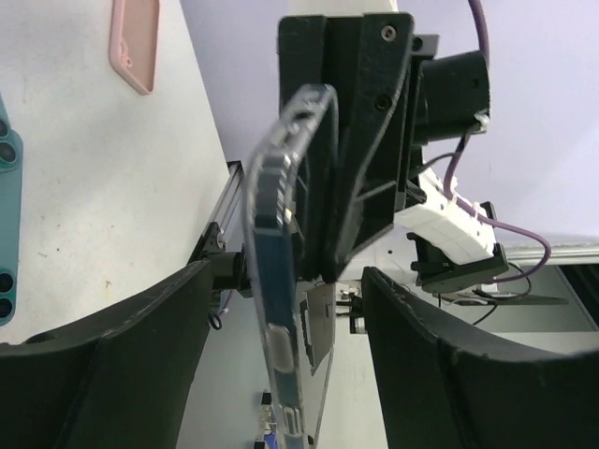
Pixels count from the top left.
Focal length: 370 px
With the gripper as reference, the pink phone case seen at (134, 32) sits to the left.
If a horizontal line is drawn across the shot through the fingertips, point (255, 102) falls above it.
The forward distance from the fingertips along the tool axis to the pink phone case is 38.0 centimeters.
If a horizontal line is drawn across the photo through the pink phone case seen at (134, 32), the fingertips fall below it.
